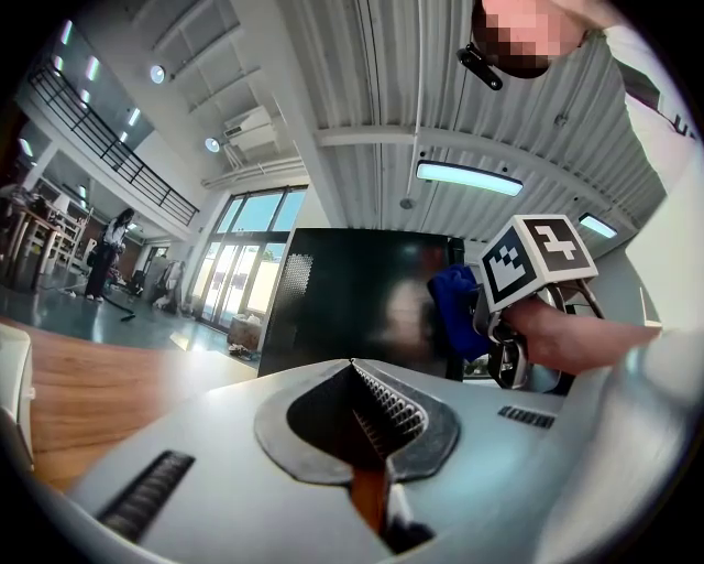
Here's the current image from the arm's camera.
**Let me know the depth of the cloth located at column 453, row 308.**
25 cm.

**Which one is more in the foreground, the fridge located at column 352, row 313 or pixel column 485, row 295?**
Pixel column 485, row 295.

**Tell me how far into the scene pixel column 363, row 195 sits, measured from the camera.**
236 cm.

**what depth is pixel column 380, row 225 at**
301 cm.

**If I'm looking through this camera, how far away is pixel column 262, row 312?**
337 cm.

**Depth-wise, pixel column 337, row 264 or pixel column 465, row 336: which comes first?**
Pixel column 465, row 336.

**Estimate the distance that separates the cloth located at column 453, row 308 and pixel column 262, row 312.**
382 cm.

